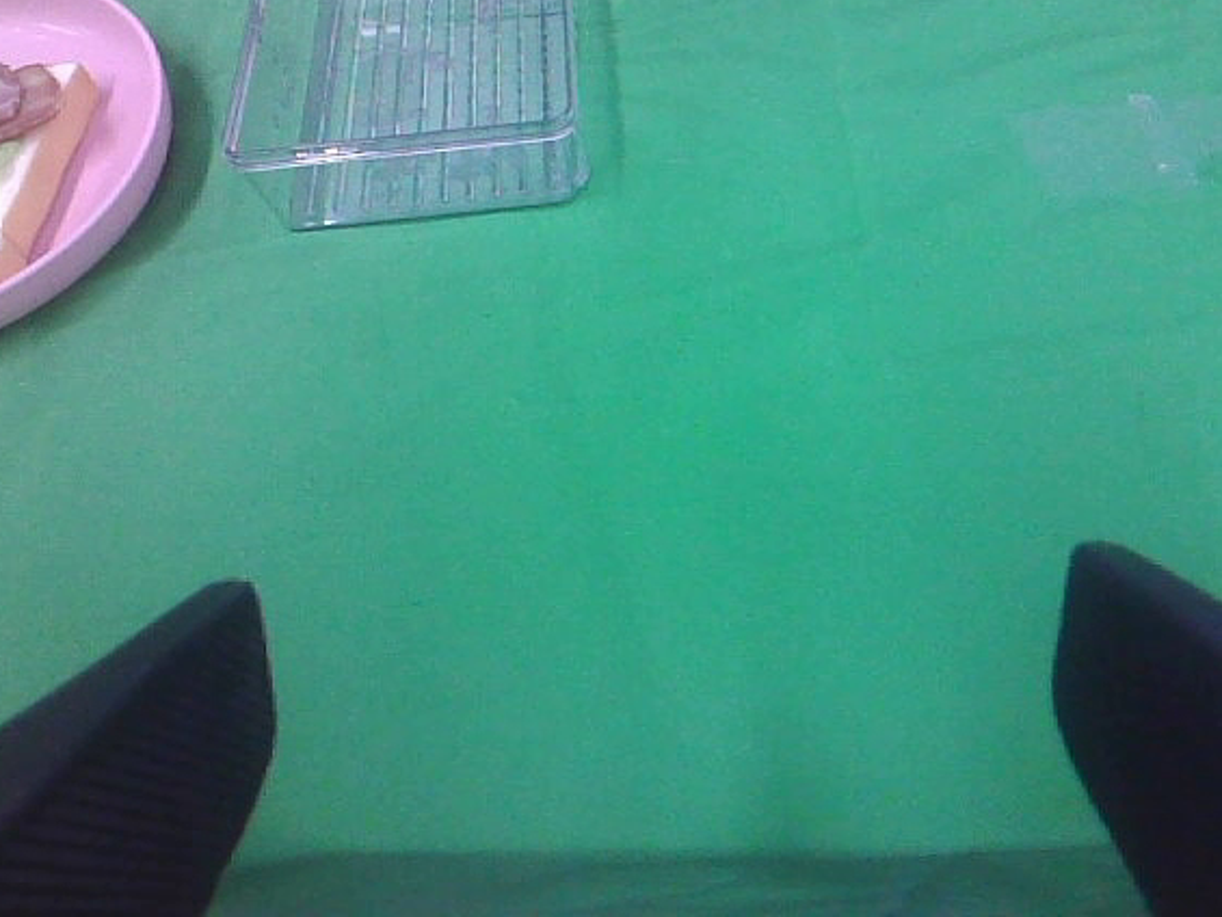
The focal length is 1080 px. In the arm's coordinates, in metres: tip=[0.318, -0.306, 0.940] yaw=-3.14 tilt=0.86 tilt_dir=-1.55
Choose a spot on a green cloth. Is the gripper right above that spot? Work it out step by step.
Green cloth: at (654, 507)
Going straight down, the gripper lands at: (633, 825)
Offset right in the picture ≈ 0.006 m
Offset up in the picture ≈ 0.098 m
Picture right, in the arm's axes = (cos(yaw), sin(yaw)) = (cos(-3.14), sin(-3.14)) = (-1.000, -0.002)
Picture up, in the arm's axes = (-sin(yaw), cos(yaw)) = (0.002, -1.000)
Move = offset right · picture right + offset up · picture up = 0.006 · (-1.000, -0.002) + 0.098 · (0.002, -1.000) = (-0.006, -0.098) m
Target = tip + move = (0.318, -0.306) + (-0.006, -0.098) = (0.312, -0.404) m
Length of the move = √((-0.006)² + (-0.098)²) = 0.098 m
Lined up (within 0.02 m)? 0.098 ≥ 0.02, so no
